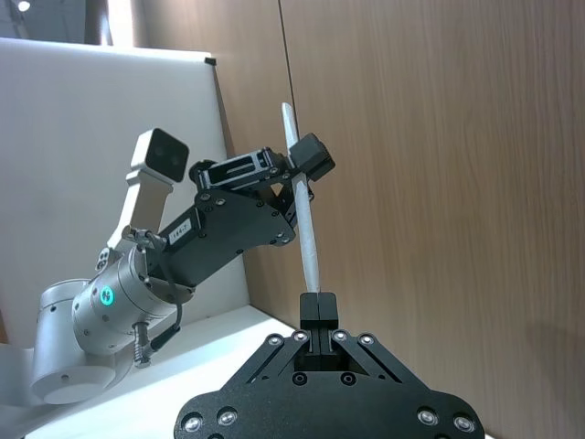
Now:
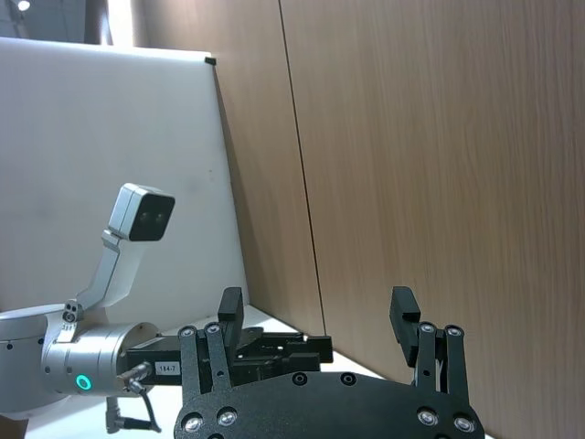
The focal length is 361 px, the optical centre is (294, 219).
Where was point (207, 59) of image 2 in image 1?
[206, 60]
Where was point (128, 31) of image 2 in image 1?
[128, 32]
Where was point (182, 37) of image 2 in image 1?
[182, 37]
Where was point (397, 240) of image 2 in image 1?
[397, 241]
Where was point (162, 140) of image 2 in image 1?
hidden
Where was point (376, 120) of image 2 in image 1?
[376, 120]
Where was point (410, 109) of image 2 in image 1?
[410, 109]
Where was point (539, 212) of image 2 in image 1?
[539, 212]
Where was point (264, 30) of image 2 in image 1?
[264, 31]
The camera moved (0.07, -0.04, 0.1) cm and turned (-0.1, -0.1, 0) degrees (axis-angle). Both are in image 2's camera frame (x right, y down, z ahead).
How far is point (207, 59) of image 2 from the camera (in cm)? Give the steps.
Match in image 1: (206, 60)
Lens distortion: small
Corrected for the turn = (206, 60) rotated by (0.1, 0.1, 0) degrees = (207, 59)
Disparity in x = 207 - 207 = 0 px, too small to triangulate
Depth by eye ≈ 90.7 cm
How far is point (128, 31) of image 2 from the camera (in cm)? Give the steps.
Match in image 1: (128, 32)
Lens distortion: small
Corrected for the turn = (128, 32) rotated by (0.1, 0.1, 0) degrees = (129, 31)
Disparity in x = 129 - 128 = 1 px, too small to triangulate
Depth by eye ≈ 165.2 cm
